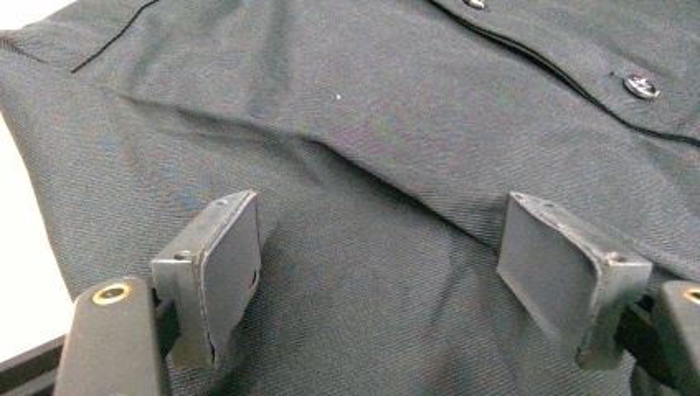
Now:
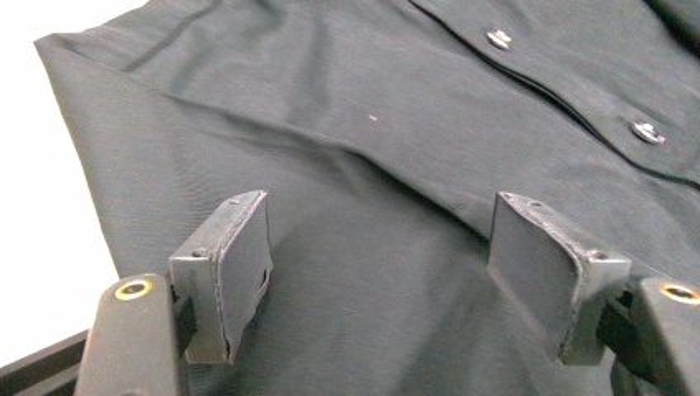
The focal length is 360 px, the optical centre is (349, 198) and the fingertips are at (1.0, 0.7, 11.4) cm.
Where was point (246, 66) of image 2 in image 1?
[204, 54]
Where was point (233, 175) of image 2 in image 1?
[195, 174]
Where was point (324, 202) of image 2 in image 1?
[293, 195]
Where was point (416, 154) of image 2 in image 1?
[386, 133]
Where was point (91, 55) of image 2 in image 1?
[36, 54]
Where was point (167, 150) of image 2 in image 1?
[122, 152]
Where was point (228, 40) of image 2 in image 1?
[183, 26]
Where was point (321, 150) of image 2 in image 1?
[281, 141]
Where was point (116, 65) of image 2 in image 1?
[65, 64]
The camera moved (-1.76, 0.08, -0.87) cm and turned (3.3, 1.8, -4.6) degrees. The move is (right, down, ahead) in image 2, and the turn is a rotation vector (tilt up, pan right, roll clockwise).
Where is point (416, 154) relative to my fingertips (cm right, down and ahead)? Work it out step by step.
Match in image 1: (386, 133)
Lens distortion: small
Corrected for the turn = (386, 133) rotated by (-3.3, -1.8, 4.6) degrees = (379, 157)
Parallax in x = 379 − 416 = -37 px
Pixels from centre = 379 − 349 = 30 px
Depth = (focal length × move right − pixels from centre × move ahead) / parallax = (360 × (-1.76) − 30 × (-0.87)) / (-37) = (-633.6 − (-26.1)) / (-37) = -607.5 / (-37) = 16.4 cm
Right of the camera = (x − centre x) × depth / focal length = (416 − 349) × 16.4 / 360 = 3.1 cm
Down from the camera = (y − centre y) × depth / focal length = (154 − 198) × 16.4 / 360 = -2.0 cm
Offset = (right, down, depth) − fingertips = (3.1, -2.0, 16.4) − (1.0, 0.7, 11.4) = (2.1, -2.7, 5.0) cm
Would closing now pinch that exact spot? no
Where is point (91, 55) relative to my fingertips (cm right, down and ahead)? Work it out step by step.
Match in image 1: (36, 54)
Lens distortion: small
Corrected for the turn = (36, 54) rotated by (-3.3, -1.8, 4.6) degrees = (35, 49)
Parallax in x = 35 − 91 = -56 px
Pixels from centre = 35 − 349 = -314 px
Depth = (focal length × move right − pixels from centre × move ahead) / parallax = (360 × (-1.76) − (-314) × (-0.87)) / (-56) = (-633.6 − 273.18) / (-56) = -906.78 / (-56) = 16.2 cm
Right of the camera ≈ -11.8 cm
Down from the camera ≈ -6.5 cm
Offset = (right, down, depth) − fingertips = (-11.8, -6.5, 16.2) − (1.0, 0.7, 11.4) = (-12.8, -7.2, 4.8) cm
Would closing now pinch that exact spot? no
